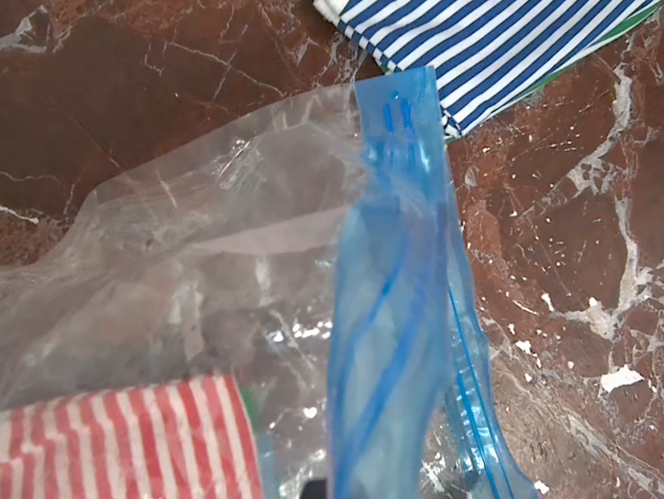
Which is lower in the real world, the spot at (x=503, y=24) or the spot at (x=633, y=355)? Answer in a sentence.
Of the spot at (x=503, y=24) and the spot at (x=633, y=355), the spot at (x=633, y=355) is lower.
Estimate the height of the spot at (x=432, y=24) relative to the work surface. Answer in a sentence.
Measured up from the work surface, the spot at (x=432, y=24) is at 0.023 metres.
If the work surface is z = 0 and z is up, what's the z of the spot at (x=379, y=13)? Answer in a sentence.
Relative to the work surface, the height of the spot at (x=379, y=13) is 0.024 metres.
